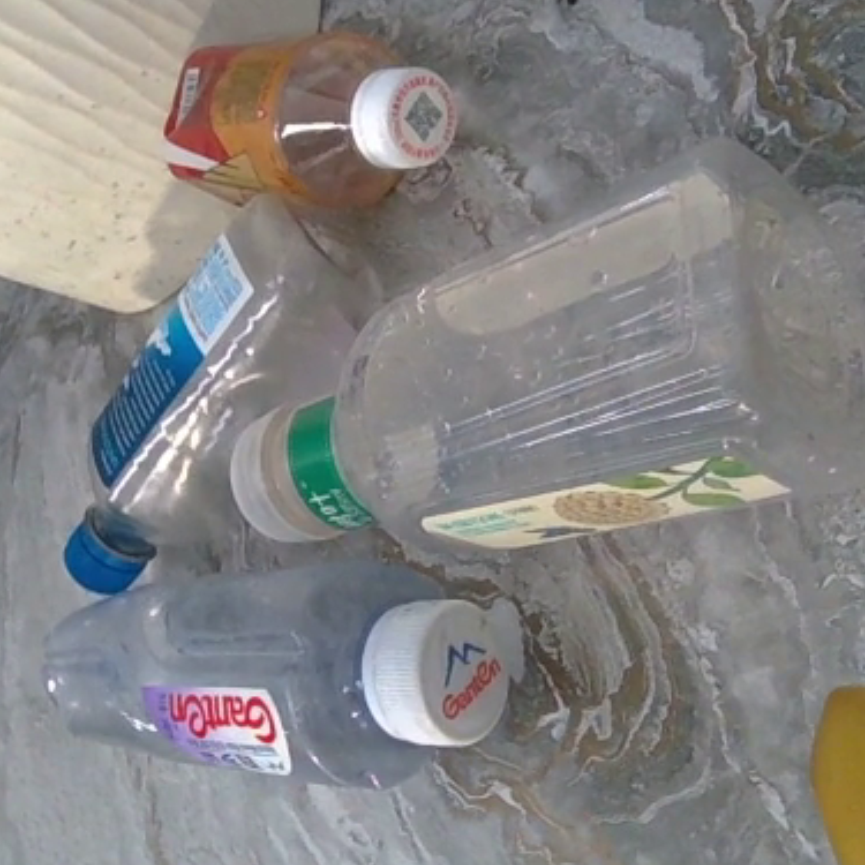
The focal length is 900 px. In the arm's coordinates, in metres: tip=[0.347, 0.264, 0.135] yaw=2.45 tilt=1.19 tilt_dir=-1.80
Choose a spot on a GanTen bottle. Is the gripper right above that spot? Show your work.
GanTen bottle: pixel (282, 697)
Where the gripper would land: (855, 809)
Gap right in the picture ≈ -0.099 m
Gap up in the picture ≈ 0.030 m
Picture right, in the arm's axes = (cos(yaw), sin(yaw)) = (cos(2.45), sin(2.45)) = (-0.770, 0.638)
Picture up, in the arm's axes = (-sin(yaw), cos(yaw)) = (-0.638, -0.770)
Move = gap right × picture right + gap up × picture up = -0.099 × (-0.770, 0.638) + 0.030 × (-0.638, -0.770) = (0.057, -0.086) m
New position = tip + move = (0.347, 0.264) + (0.057, -0.086) = (0.404, 0.178) m
Length of the move = √(0.057² + (-0.086)²) = 0.103 m
Lined up (within 0.02 m)? 0.103 ≥ 0.02, so no
